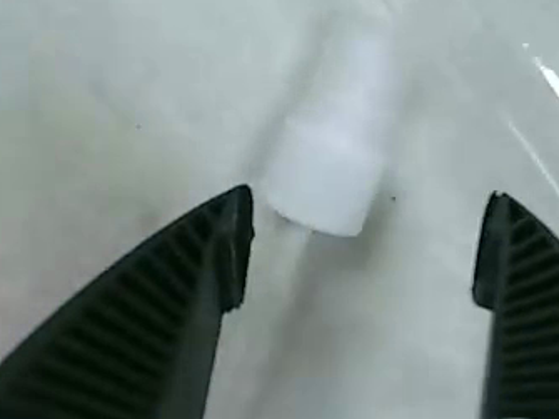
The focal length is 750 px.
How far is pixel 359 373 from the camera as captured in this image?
6.89 inches

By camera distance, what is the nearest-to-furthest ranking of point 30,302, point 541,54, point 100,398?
point 100,398
point 541,54
point 30,302

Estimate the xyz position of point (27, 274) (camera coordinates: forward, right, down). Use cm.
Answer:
(19.6, -6.3, 1.6)

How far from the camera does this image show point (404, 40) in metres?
0.159

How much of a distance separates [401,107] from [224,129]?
41mm

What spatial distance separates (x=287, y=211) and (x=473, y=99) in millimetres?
47

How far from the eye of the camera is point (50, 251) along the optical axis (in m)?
0.193

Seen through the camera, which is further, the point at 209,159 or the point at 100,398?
the point at 209,159

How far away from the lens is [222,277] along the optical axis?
0.416ft

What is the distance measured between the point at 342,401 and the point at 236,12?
92 mm

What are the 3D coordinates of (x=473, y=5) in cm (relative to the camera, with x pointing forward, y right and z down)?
(15.3, 4.0, -4.2)

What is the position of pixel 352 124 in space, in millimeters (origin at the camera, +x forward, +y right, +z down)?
(162, 16, -18)

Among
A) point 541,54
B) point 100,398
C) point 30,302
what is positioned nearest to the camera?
point 100,398

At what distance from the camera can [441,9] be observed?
155mm

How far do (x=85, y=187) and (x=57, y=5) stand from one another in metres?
0.045

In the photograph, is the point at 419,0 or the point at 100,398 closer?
the point at 100,398

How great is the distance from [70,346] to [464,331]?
95 mm

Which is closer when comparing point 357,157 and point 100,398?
point 100,398

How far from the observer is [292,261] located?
0.175m

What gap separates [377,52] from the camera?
0.160 meters

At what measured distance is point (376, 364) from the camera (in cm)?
17.3

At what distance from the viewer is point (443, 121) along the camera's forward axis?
160 millimetres

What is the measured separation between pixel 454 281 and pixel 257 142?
0.176 feet
